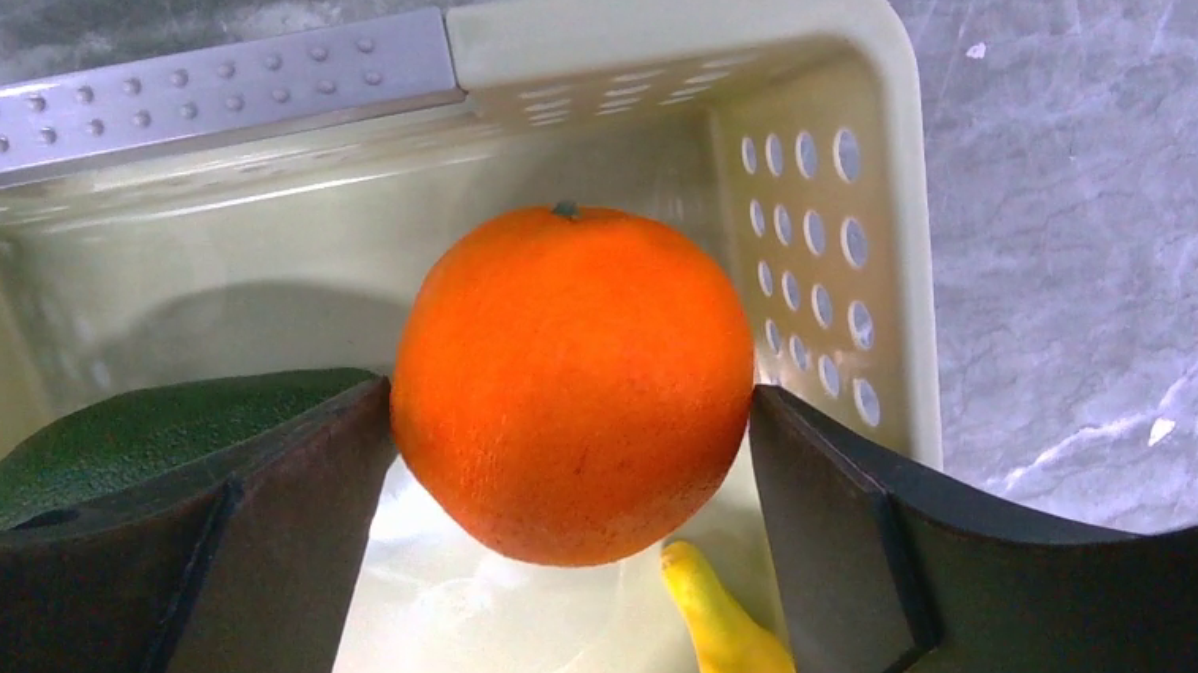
(1) Grasp planning: width of the orange ball?
Solution: Roughly 6.6 cm
(2) distance from camera to the basket?
Solution: Roughly 17.3 cm
(3) Along the viewing direction, how far away is the avocado?
Solution: Roughly 14.2 cm
